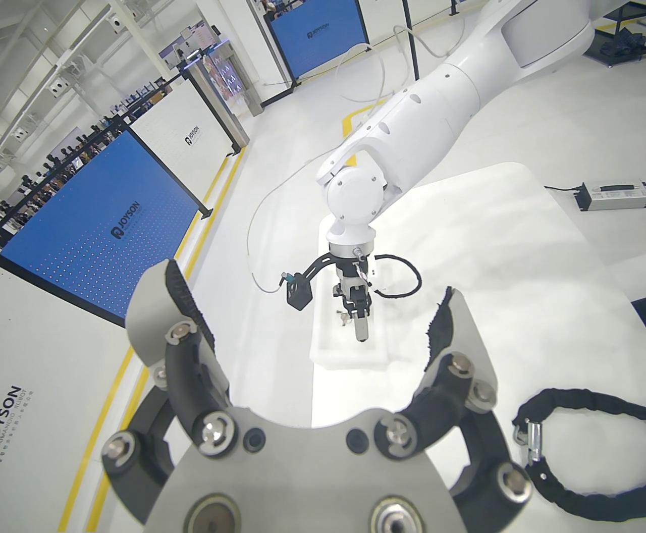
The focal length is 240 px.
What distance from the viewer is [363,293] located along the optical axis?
39.9 centimetres

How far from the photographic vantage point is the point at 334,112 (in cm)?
297.5

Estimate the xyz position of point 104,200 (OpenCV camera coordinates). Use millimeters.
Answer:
(-1585, -541, 1783)

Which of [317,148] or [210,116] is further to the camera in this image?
[210,116]

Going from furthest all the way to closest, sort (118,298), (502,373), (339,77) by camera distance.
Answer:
(339,77), (118,298), (502,373)

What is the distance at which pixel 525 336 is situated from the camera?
41.0cm

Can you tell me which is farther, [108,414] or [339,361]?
[108,414]

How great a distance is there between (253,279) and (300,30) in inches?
182.88

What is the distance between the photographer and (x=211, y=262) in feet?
7.16

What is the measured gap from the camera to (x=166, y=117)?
248.6cm

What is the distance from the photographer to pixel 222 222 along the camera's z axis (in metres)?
2.54

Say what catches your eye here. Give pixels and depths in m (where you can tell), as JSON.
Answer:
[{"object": "lock", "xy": [570, 454]}, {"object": "foam tray", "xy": [348, 360], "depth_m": 0.479}]

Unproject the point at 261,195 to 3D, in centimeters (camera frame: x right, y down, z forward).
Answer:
(-49.8, -78.5, 251.7)

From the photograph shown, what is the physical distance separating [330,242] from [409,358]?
0.954ft

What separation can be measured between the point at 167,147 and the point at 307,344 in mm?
2553

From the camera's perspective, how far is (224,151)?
3417mm

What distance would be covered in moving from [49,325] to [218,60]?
445.6 centimetres

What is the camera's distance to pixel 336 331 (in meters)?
0.56
